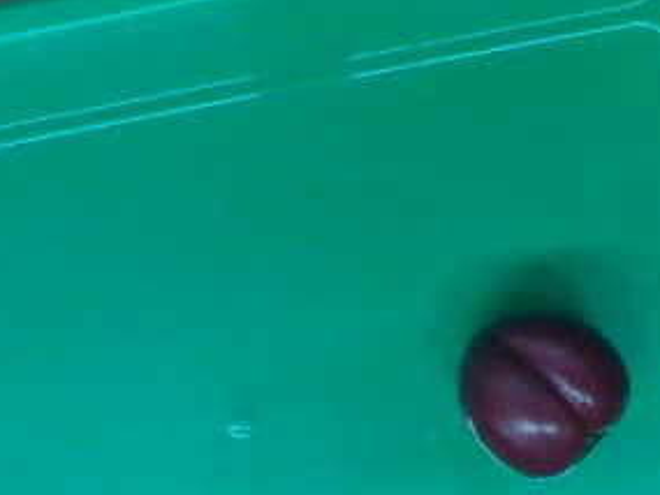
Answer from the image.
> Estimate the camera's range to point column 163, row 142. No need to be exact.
20in.
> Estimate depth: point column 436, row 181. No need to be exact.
20in.
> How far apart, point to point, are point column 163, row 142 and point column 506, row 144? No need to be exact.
5in.
